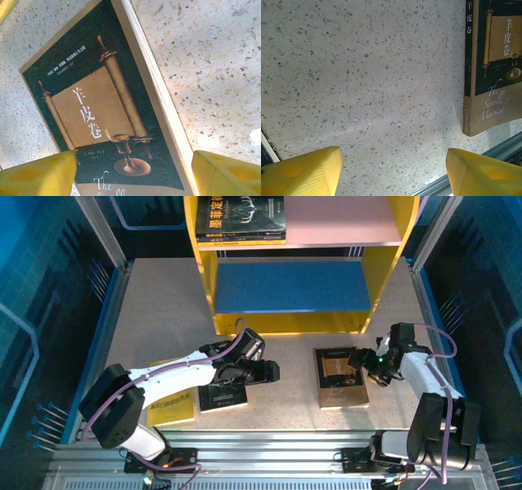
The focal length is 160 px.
the scroll-cover book near column 493, row 61 along-axis distance ahead of gripper (cm):
15.7
the scroll-cover book near column 493, row 61 lateral displacement from the jaws (cm):
right 14.0
Aim at the scroll-cover book near column 493, row 61 image vertical direction:
up
